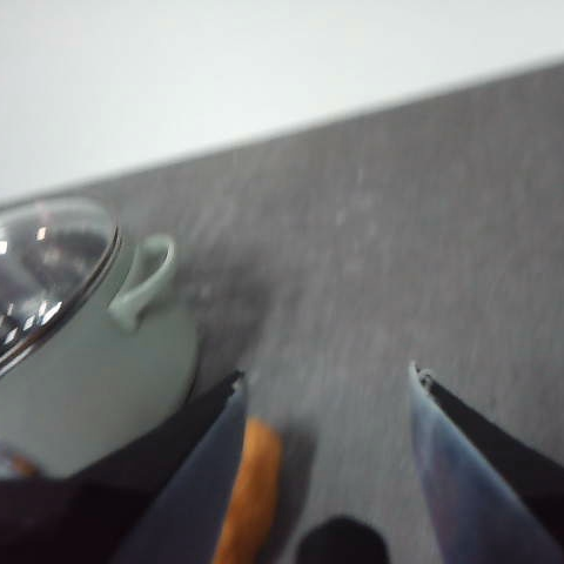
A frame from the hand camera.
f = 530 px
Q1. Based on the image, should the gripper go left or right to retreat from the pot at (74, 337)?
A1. right

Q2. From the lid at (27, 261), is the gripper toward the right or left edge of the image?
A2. right

